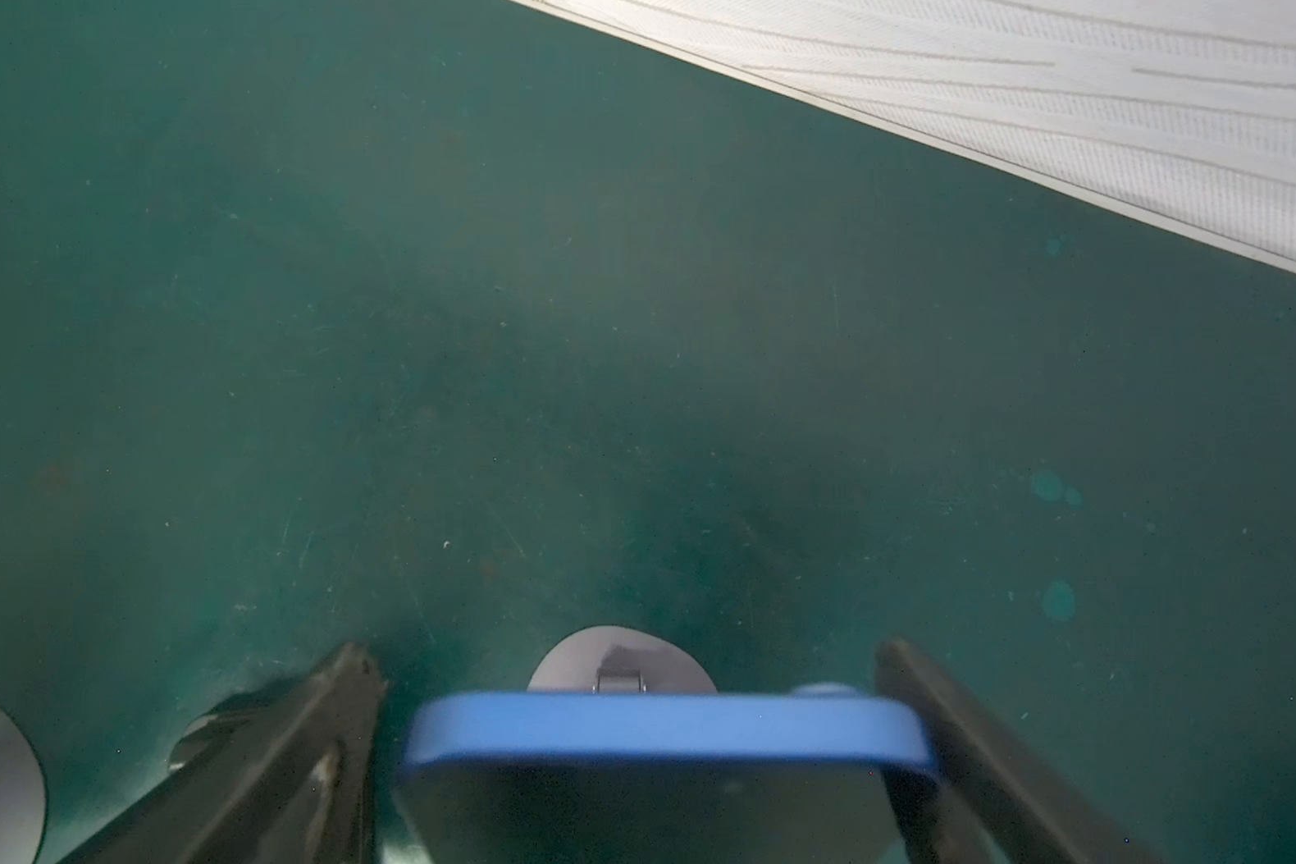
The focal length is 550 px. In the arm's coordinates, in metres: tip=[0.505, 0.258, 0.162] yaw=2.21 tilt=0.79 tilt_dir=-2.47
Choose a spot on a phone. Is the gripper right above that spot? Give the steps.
Phone: pixel (662, 732)
Spot straight below the gripper: (613, 673)
Error right in the picture ≈ 0.006 m
Error up in the picture ≈ -0.001 m
Picture right, in the arm's axes = (cos(yaw), sin(yaw)) = (cos(2.21), sin(2.21)) = (-0.597, 0.803)
Picture up, in the arm's axes = (-sin(yaw), cos(yaw)) = (-0.803, -0.597)
Move = error right × picture right + error up × picture up = 0.006 × (-0.597, 0.803) + (-0.001) × (-0.803, -0.597) = (-0.003, 0.005) m
New position = tip + move = (0.505, 0.258) + (-0.003, 0.005) = (0.502, 0.263) m
Distance to move = √((-0.003)² + 0.005²) = 0.006 m
Lined up (within 0.02 m)? 0.006 < 0.02, so yes
